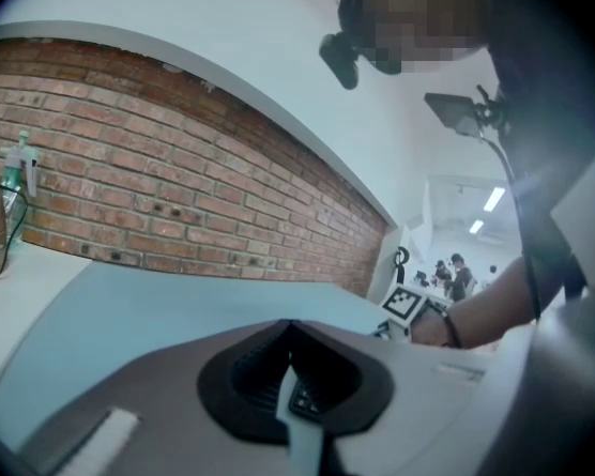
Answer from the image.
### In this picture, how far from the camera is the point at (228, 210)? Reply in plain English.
From the lens, the point at (228, 210) is about 55.0 centimetres away.

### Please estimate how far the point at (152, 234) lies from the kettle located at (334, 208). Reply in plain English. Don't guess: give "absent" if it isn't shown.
absent

